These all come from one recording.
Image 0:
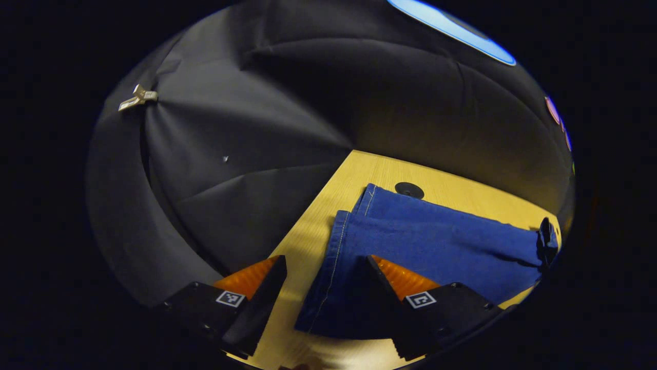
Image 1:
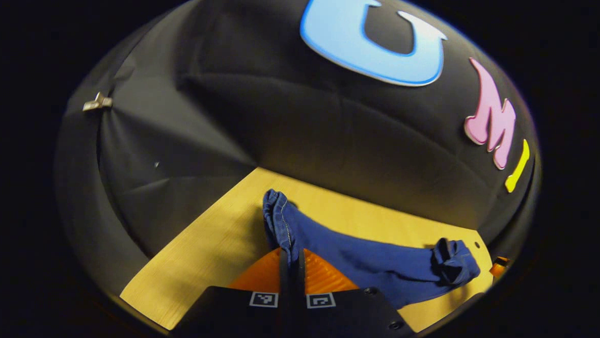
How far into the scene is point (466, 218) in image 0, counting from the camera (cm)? 19.9 cm
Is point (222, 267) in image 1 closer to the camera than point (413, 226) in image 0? yes
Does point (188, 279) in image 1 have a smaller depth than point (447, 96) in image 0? yes
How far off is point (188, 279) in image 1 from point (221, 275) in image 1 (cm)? 4.7 cm
